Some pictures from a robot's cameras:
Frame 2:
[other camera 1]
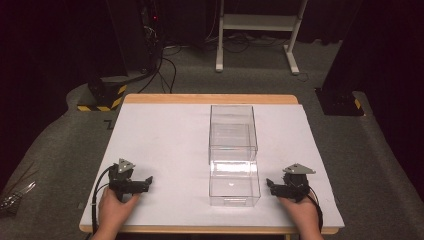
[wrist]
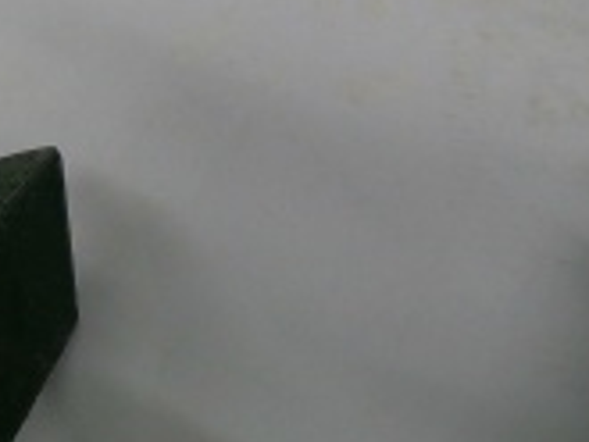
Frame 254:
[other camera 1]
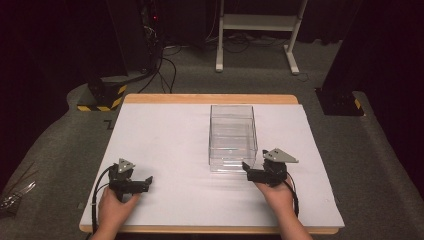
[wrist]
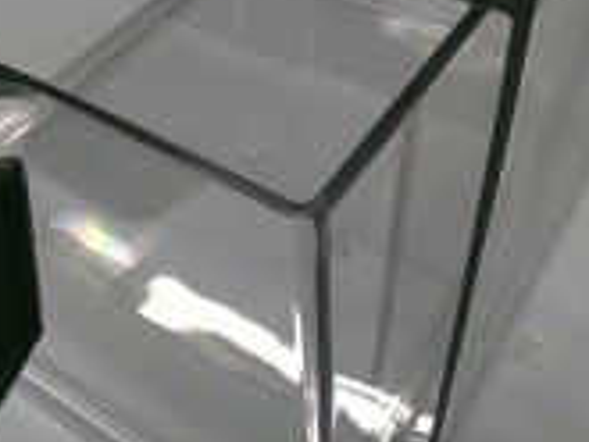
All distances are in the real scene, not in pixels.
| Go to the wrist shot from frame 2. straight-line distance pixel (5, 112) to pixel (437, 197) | 67mm. |
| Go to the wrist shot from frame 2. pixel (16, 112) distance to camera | 119mm. |
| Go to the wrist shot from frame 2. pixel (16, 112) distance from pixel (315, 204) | 49mm. |
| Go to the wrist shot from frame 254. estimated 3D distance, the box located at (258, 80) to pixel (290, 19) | 31mm. |
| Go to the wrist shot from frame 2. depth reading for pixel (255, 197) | 114mm. |
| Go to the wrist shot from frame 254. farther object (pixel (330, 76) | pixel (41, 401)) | Pixel (330, 76). |
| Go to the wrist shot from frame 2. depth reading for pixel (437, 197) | 115mm. |
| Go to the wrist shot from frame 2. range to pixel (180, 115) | 119mm. |
